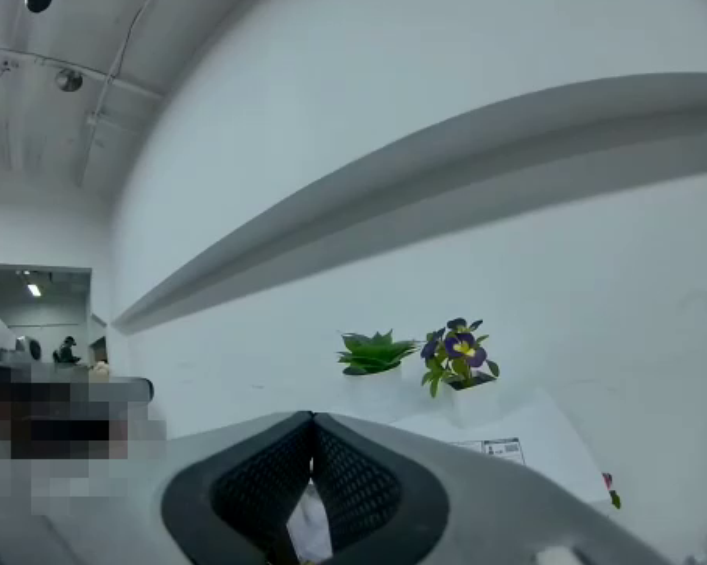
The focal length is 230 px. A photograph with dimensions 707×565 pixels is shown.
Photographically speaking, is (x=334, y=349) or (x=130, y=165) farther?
(x=130, y=165)

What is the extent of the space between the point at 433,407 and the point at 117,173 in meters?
3.713

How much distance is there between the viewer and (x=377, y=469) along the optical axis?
6.4 centimetres

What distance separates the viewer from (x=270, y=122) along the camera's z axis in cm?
59.5

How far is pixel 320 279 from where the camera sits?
26.90 inches

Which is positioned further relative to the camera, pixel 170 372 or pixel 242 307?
pixel 170 372

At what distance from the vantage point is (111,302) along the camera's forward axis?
1.736 m

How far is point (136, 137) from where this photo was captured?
164.1 centimetres

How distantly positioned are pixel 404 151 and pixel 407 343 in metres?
0.374

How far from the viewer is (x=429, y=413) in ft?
1.254

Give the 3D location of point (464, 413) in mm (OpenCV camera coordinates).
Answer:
(166, 185, 303)

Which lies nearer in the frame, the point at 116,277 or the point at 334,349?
the point at 334,349

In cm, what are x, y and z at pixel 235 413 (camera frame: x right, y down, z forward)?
(-49.5, 56.3, 84.2)

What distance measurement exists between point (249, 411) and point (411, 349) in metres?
0.757

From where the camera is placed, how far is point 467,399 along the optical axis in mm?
303

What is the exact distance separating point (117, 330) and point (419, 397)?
320.2 cm

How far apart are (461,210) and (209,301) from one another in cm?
104.8

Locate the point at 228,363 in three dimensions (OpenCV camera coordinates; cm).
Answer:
(-53.0, 34.5, 87.9)

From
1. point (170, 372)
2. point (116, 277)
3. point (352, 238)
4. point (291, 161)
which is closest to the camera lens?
point (291, 161)

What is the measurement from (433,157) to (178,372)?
161.9cm

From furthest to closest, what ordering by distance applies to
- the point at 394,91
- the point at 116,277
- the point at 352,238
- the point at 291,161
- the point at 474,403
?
1. the point at 116,277
2. the point at 352,238
3. the point at 291,161
4. the point at 394,91
5. the point at 474,403

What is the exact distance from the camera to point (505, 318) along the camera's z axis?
46.0 cm

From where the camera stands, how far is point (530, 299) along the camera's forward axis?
17.36 inches
